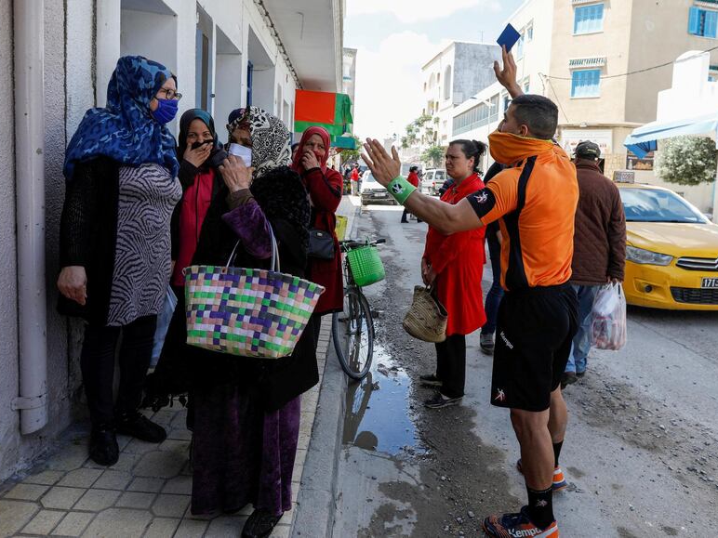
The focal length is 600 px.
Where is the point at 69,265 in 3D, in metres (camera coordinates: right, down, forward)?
(-1.29, -0.02, 2.69)

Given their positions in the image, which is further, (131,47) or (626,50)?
(626,50)

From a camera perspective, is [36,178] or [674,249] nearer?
[36,178]

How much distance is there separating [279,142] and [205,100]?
14.2 ft

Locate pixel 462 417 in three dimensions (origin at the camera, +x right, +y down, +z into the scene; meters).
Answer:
(0.72, 1.03, 4.18)

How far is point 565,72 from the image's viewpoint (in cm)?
3358

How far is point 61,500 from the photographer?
2.62 metres

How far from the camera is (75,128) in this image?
3131mm

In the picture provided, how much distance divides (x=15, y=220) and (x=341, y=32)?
10177 mm

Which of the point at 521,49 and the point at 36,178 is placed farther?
the point at 521,49

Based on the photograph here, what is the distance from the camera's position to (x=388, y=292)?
8.30 m

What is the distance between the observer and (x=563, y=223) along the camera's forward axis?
2587mm

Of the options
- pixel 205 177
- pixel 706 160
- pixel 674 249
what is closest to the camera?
pixel 205 177

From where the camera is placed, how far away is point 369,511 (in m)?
3.06

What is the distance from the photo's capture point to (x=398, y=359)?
5.47m

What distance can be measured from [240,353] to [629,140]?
1617 cm

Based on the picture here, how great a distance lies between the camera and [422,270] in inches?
175

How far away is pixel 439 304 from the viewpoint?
416 cm

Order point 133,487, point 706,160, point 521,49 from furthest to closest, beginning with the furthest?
point 521,49, point 706,160, point 133,487

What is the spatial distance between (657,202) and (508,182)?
6.44 metres

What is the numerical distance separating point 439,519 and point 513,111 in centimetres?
198

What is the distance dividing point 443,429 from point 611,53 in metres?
33.7

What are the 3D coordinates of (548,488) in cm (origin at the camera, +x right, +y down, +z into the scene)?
(82, 95, 262)
